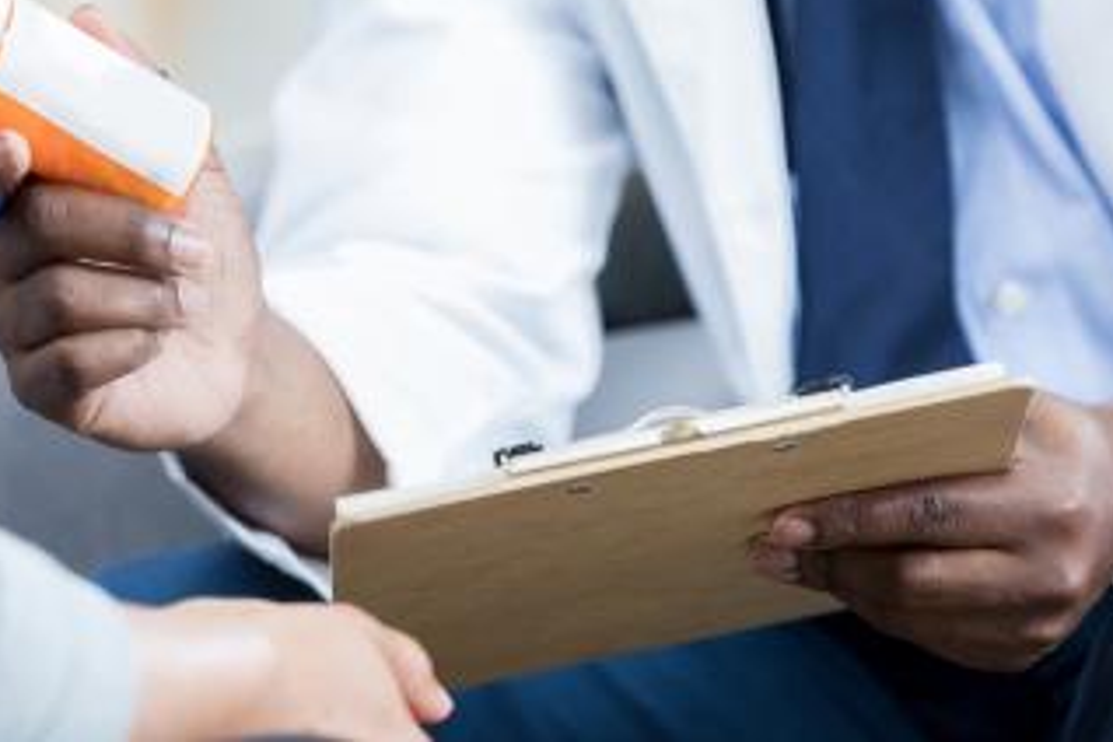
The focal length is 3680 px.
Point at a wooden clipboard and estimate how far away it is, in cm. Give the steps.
Location: (645, 523)
Opposite edges: (344, 600), (1023, 411)
Apparent size = √((1023 - 344)² + (600 - 411)²) = 705 px
Physical size ≈ 29.0 cm
Distance = focal length · physical size / apparent size = 3680 · 29.0 / 705 = 151.4 cm
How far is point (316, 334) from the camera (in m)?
1.800
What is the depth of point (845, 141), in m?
1.847
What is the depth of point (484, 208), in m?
1.914
